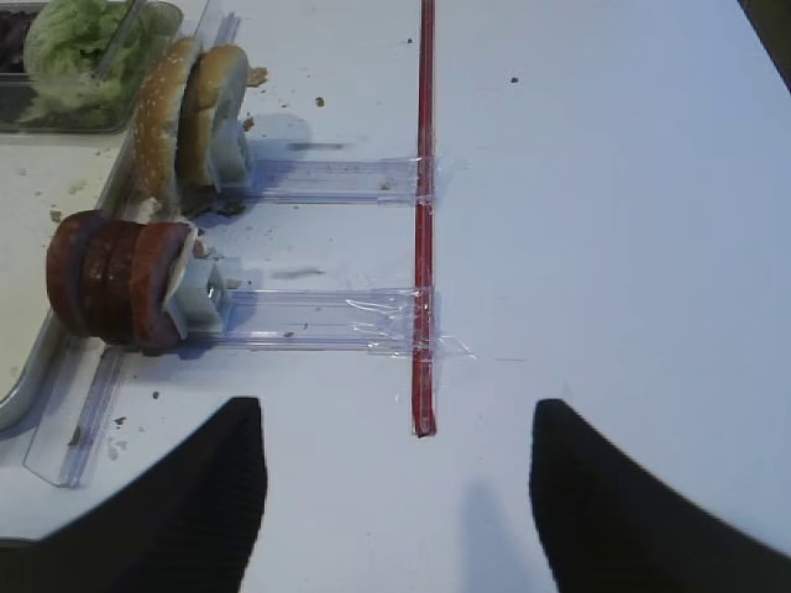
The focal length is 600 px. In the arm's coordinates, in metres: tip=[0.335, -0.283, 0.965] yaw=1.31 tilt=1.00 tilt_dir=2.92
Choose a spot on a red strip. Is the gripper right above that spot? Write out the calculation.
Red strip: pixel (424, 419)
Where the gripper would land: (418, 587)
Offset right in the image: about 0.004 m
Offset up in the image: about 0.075 m
Image right, in the arm's axes = (cos(yaw), sin(yaw)) = (cos(1.31), sin(1.31)) = (0.258, 0.966)
Image up, in the arm's axes = (-sin(yaw), cos(yaw)) = (-0.966, 0.258)
Move = offset right * image right + offset up * image up = 0.004 * (0.258, 0.966) + 0.075 * (-0.966, 0.258) = (-0.071, 0.023) m
Goal = tip + move = (0.335, -0.283) + (-0.071, 0.023) = (0.264, -0.260) m
Distance to move = sqrt((-0.071)^2 + 0.023^2) = 0.075 m
Lined up (within 0.02 m)? 0.075 >= 0.02, so no
